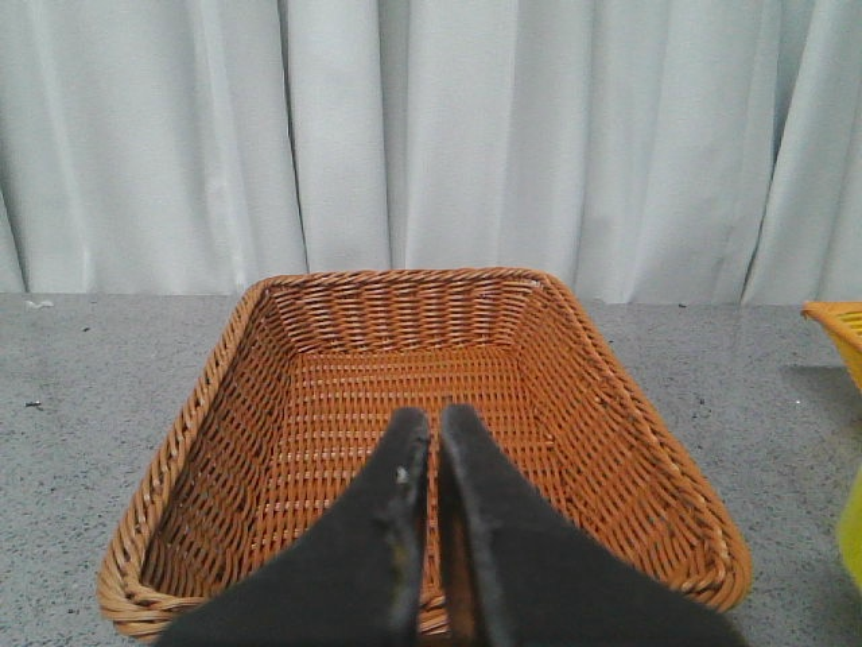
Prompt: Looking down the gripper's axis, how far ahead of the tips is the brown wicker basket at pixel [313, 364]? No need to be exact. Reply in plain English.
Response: Only counting the approach direction, the brown wicker basket at pixel [313, 364] is forward of the fingertip plane by 35 centimeters.

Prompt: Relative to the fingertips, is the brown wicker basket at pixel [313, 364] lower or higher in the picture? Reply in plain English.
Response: In the picture, the brown wicker basket at pixel [313, 364] appears higher than the fingertips.

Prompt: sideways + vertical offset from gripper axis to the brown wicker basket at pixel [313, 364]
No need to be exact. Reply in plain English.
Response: In gripper coordinates, pointing the fingers straight at the brown wicker basket at pixel [313, 364] calls for a shift of 8 centimeters to the left and 15 centimeters down.

